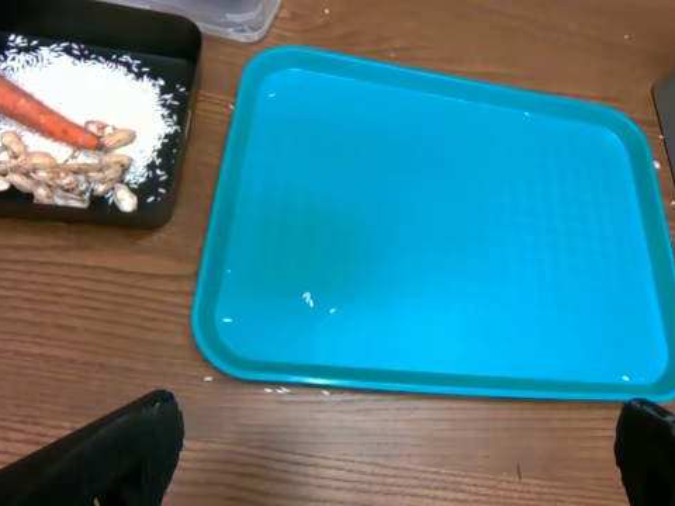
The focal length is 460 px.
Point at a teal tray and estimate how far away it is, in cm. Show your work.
Pixel: (438, 259)
Endpoints: (213, 209), (670, 242)
Span in the image = √((670 - 213)² + (242 - 209)²) = 458 px
Actual span ≈ 41.3 cm
Distance from the camera = focal length × actual span / span in the image = 460 × 41.3 / 458 = 41.5 cm
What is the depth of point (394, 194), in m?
0.402
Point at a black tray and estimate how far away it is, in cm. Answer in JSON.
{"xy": [151, 35], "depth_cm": 38.4}
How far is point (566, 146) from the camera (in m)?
0.470
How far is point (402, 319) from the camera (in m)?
0.362
